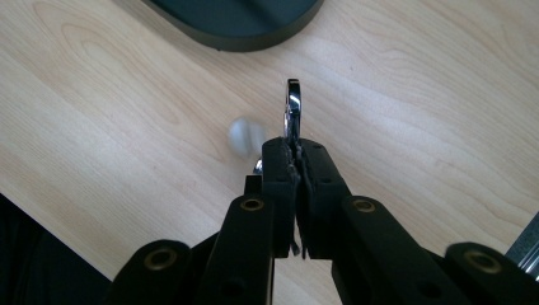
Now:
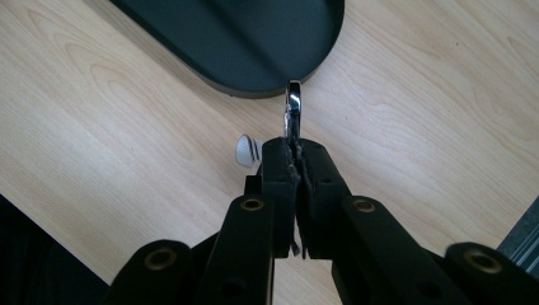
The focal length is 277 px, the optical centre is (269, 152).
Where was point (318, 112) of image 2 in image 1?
[318, 63]
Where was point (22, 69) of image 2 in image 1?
out of view
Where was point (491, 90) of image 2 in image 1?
[525, 27]
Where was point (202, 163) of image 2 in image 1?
[190, 127]
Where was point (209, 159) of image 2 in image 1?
[196, 123]
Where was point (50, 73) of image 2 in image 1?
[17, 35]
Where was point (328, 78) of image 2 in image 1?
[328, 23]
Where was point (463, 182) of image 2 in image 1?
[493, 137]
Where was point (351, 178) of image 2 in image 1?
[360, 137]
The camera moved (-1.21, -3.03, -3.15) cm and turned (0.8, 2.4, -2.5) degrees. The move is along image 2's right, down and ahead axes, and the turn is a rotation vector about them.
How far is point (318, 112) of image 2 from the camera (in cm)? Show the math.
In image 1: (318, 63)
Lens distortion: small
With the camera's turn undone = (318, 63) rotated by (-0.8, -2.4, 2.5) degrees = (310, 70)
Parallax in y = 70 - 112 = -42 px
Pixels from centre = 70 - 152 = -82 px
Depth = (focal length * move down - pixels from centre * move ahead) / parallax = (277 * (-3.03) - (-82) * (-3.15)) / (-42) = (-839.31 - 258.3) / (-42) = -1097.61 / (-42) = 26.1 cm
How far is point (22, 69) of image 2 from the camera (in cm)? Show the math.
In image 1: out of view, so can't triangulate
Depth ~ 25.0 cm
